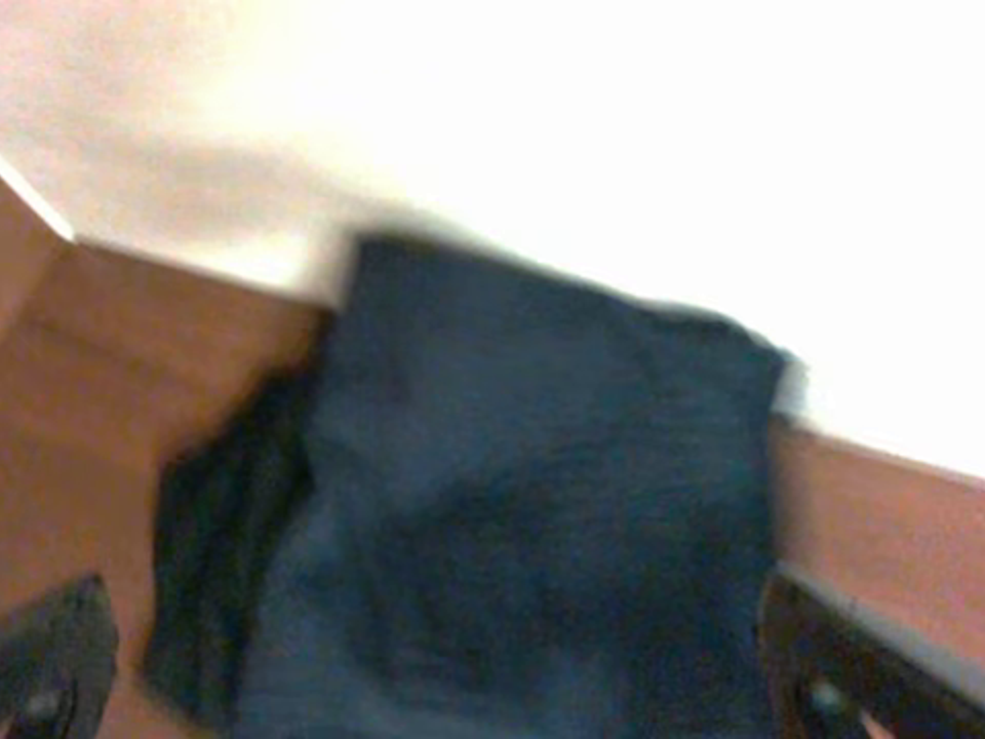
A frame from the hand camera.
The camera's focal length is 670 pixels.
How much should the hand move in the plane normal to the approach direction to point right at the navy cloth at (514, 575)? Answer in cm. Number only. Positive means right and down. [3.5, 16.2]
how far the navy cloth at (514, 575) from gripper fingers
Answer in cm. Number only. 24.4
